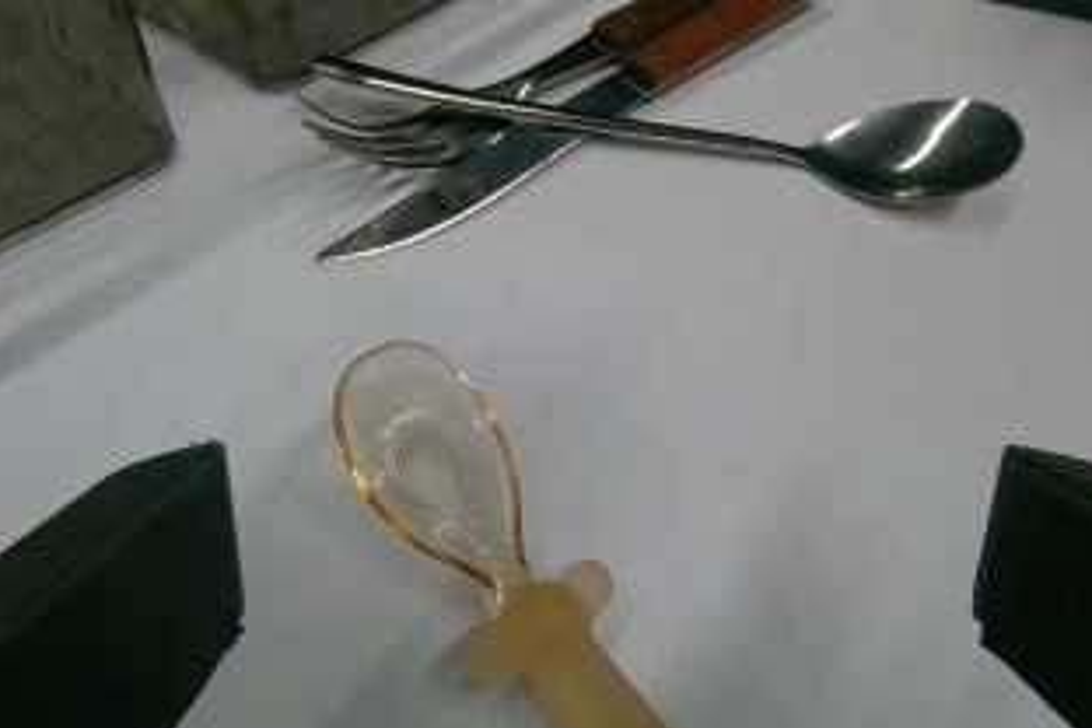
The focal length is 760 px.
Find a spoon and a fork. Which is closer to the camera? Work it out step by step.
Spoon: pixel (421, 442), depth ≈ 14.5 cm
Fork: pixel (439, 131), depth ≈ 19.7 cm
Comparison: 14.5 < 19.7
Closer to the camera: spoon
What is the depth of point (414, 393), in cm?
15.0
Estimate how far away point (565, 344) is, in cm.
16.3
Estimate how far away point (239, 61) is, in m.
0.206
